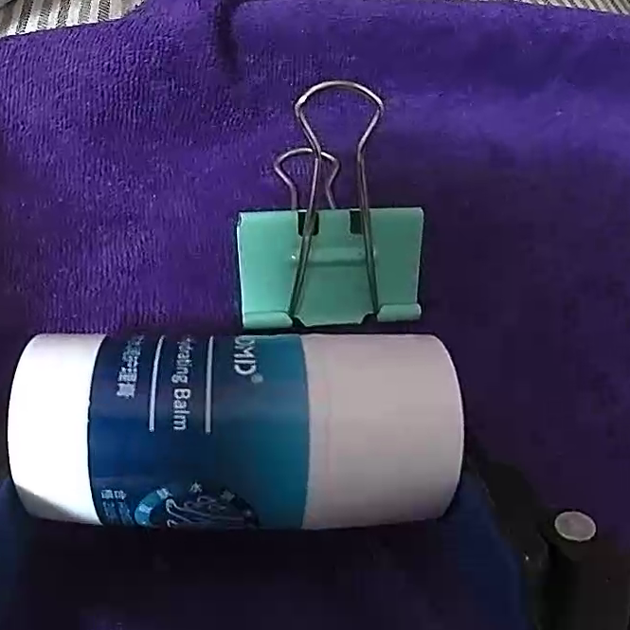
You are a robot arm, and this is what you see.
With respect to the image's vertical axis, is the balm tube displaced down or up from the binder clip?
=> Down.
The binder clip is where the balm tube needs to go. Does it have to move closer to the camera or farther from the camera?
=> Farther.
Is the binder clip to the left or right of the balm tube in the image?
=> Right.
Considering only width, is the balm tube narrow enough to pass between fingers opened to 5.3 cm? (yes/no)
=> Yes.
